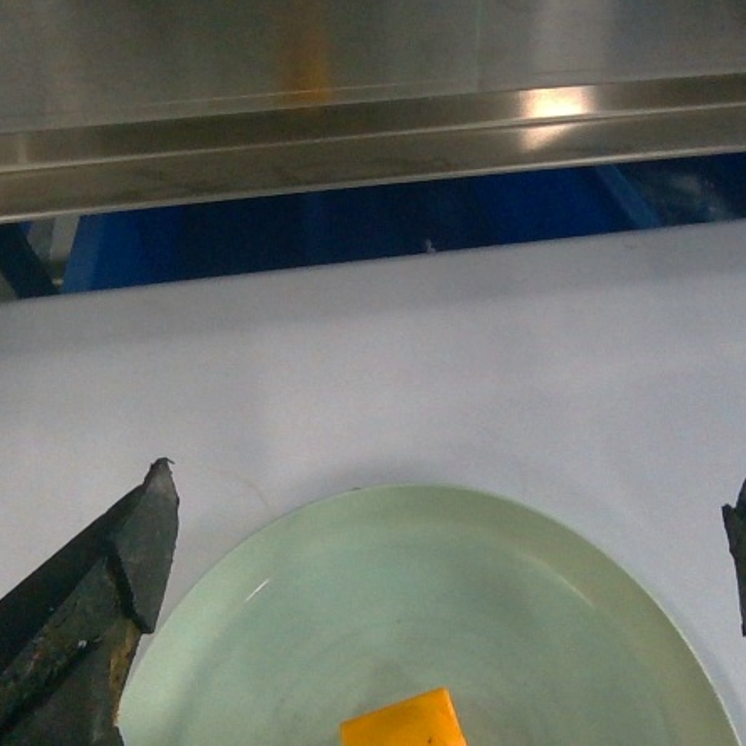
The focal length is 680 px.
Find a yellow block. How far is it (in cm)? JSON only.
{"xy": [424, 720], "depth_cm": 16.3}
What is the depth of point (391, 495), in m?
0.228
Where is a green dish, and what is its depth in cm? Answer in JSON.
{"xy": [379, 595], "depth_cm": 22.1}
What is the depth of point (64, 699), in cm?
7.4
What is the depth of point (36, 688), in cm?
6.9
